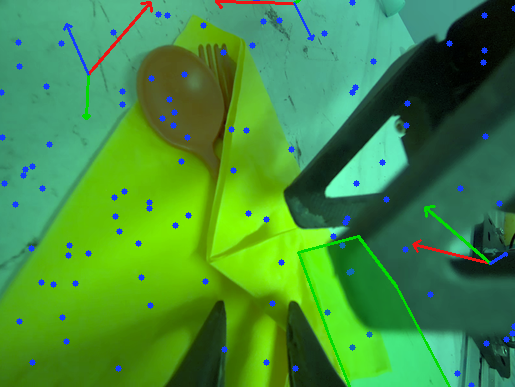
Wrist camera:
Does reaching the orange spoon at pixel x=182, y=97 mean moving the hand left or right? left
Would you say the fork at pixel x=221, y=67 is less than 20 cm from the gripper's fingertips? yes
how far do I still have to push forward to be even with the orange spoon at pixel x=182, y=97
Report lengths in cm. 4.8 cm
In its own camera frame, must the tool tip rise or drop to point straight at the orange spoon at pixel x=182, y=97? up
